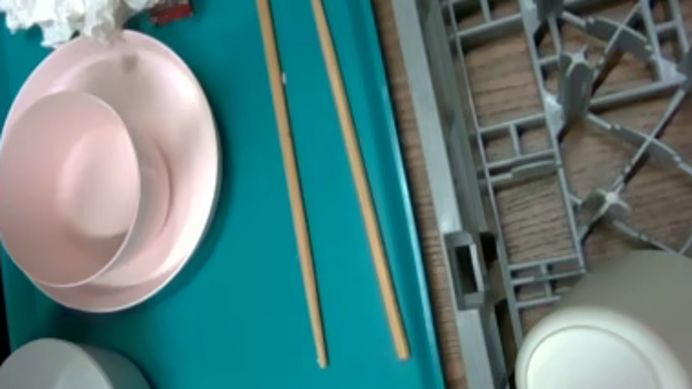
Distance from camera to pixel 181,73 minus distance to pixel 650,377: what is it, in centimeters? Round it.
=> Pixel 181,73 sits 18 cm further back.
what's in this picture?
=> Pink dishes, a pair of wooden chopsticks and some crumpled white paper or tissue on a teal tray, next to a grey plastic rack with a pale cup-like item on it.
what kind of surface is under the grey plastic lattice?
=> brown wood-grain surface
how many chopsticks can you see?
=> There are two chopsticks.
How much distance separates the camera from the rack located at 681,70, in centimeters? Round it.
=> About 28 cm.
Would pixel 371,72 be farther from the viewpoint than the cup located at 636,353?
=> Yes.
